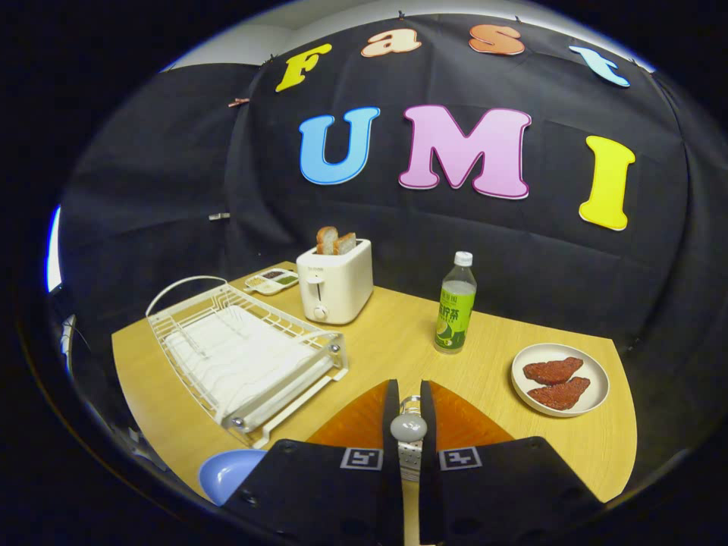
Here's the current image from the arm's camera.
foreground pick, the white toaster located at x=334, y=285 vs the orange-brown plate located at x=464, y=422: orange-brown plate
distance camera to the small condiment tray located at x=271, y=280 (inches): 28
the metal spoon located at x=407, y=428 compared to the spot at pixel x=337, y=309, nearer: metal spoon located at x=407, y=428
